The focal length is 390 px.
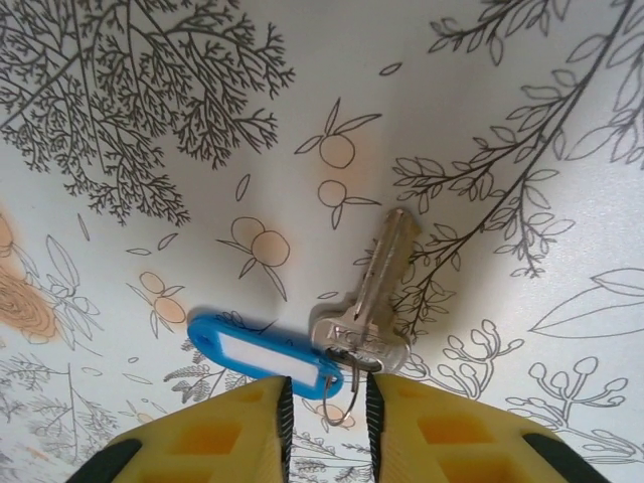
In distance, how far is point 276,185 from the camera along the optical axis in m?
0.080

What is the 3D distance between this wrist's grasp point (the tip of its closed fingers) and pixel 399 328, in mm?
22

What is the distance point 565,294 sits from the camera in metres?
0.076

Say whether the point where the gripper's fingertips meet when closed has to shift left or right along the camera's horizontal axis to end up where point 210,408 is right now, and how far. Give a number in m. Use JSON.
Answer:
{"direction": "left", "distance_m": 0.022}

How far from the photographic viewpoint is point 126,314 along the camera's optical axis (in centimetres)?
12.7

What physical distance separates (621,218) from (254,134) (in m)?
0.066

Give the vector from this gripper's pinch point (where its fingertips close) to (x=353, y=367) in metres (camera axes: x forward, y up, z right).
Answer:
(0.013, 0.001, 0.007)

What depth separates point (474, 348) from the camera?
0.091 m

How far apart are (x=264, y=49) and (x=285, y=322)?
0.067 meters

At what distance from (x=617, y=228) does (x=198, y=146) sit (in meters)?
0.079

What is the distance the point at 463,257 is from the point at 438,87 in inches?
1.31

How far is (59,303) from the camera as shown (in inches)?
5.35

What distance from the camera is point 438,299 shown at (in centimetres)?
8.6

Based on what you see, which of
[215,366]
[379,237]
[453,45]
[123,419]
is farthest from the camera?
[123,419]

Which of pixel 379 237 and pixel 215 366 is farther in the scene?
pixel 215 366

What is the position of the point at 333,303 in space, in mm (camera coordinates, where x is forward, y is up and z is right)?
(96, -15, 2)

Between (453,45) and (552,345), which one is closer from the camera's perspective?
(453,45)

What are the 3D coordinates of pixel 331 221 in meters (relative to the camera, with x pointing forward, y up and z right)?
(0.082, 0.004, 0.001)

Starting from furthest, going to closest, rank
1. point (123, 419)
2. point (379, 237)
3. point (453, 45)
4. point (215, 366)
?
1. point (123, 419)
2. point (215, 366)
3. point (379, 237)
4. point (453, 45)

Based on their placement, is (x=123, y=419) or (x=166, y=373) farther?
(x=123, y=419)

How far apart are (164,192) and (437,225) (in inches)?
2.40

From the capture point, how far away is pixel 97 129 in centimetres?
8.5

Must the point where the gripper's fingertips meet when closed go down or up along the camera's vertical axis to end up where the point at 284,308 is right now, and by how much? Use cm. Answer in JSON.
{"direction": "up", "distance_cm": 1.8}

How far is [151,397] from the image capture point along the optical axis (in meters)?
0.161

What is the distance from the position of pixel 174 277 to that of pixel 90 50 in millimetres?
57

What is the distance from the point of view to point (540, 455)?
0.057m

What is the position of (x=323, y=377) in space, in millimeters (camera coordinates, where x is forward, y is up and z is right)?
(112, -39, 0)
